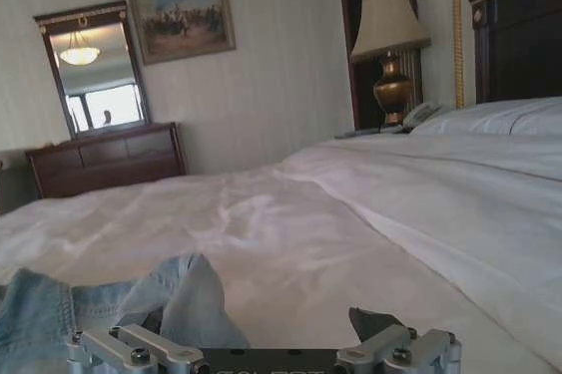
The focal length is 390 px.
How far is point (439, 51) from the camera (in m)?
2.10
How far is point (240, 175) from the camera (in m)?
1.48
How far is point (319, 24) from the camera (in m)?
3.32
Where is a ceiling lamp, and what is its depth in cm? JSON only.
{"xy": [79, 55], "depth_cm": 320.7}
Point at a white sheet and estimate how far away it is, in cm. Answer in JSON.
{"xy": [414, 227], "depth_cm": 46.2}
